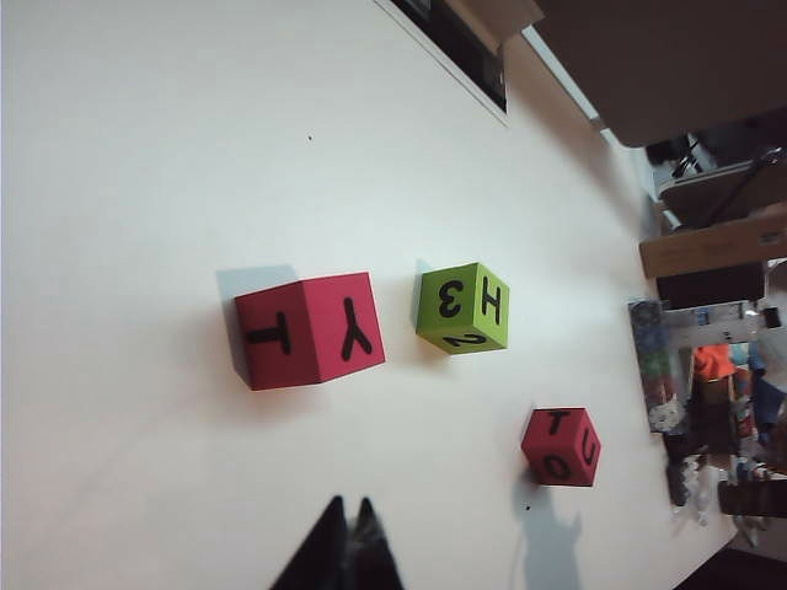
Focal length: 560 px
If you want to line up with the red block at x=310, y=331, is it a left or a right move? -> left
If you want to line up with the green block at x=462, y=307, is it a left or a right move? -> right
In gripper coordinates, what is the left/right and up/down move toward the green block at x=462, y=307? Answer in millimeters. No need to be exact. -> right: 48, down: 119
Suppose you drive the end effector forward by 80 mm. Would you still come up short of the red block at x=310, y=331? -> yes
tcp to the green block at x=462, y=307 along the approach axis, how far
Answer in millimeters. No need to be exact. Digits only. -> 277
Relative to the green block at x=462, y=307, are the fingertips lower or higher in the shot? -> lower
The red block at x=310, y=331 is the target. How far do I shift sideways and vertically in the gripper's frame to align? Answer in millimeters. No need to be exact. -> left: 36, down: 61
